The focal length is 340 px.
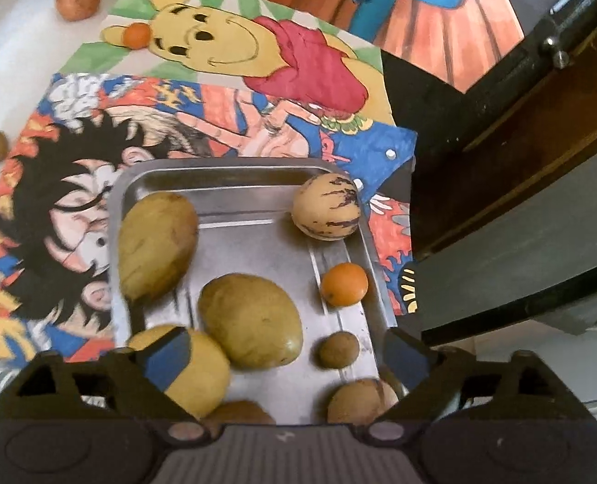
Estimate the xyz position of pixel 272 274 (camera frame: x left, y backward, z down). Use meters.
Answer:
(0.020, -0.256, 0.025)

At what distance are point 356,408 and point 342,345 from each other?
0.047m

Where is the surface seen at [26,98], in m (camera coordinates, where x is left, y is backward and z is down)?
(0.257, -0.226, -0.140)

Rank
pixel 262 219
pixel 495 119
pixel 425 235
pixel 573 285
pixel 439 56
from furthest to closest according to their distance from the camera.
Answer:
pixel 425 235 > pixel 495 119 > pixel 439 56 > pixel 573 285 > pixel 262 219

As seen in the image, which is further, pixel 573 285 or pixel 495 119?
pixel 495 119

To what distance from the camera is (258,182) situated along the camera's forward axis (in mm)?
279

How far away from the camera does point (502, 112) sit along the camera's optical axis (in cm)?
76.9

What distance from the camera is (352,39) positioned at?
1.473 ft

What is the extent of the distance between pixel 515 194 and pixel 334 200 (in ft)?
2.240

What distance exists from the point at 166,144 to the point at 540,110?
0.844 metres

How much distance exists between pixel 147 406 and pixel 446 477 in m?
0.062

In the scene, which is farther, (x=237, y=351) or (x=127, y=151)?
(x=127, y=151)

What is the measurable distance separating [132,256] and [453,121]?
92.0 centimetres

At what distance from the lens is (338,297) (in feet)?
0.805

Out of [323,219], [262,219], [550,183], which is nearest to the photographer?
[323,219]

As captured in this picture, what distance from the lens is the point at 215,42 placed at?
0.343 m

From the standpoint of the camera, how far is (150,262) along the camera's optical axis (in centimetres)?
18.3

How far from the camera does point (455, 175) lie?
940 millimetres

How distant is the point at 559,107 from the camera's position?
58.3cm

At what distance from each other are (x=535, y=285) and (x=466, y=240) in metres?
0.265

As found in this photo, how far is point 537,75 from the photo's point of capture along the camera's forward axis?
636 mm

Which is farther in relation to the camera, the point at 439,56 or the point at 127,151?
the point at 439,56

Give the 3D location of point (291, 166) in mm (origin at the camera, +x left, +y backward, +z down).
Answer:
(6, -286, -64)
